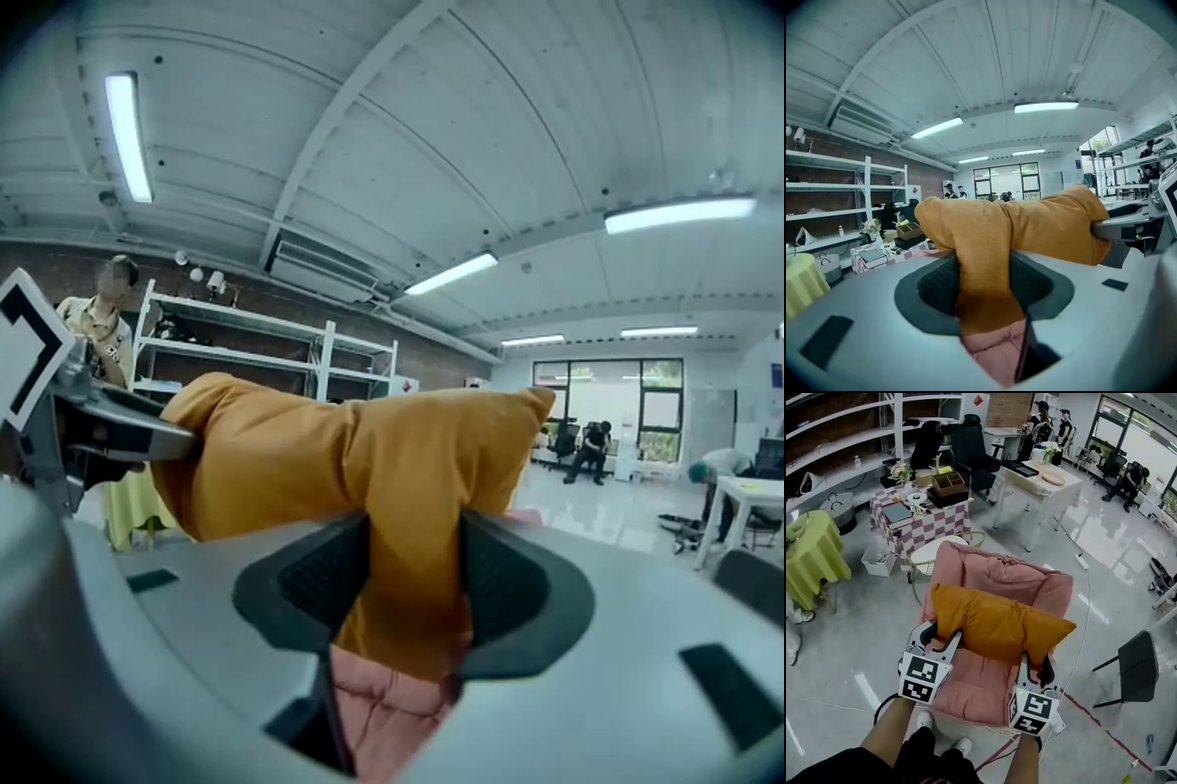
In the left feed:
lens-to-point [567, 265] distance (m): 2.04
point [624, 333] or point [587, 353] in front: point [624, 333]
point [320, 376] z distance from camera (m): 2.59
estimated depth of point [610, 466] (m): 3.39
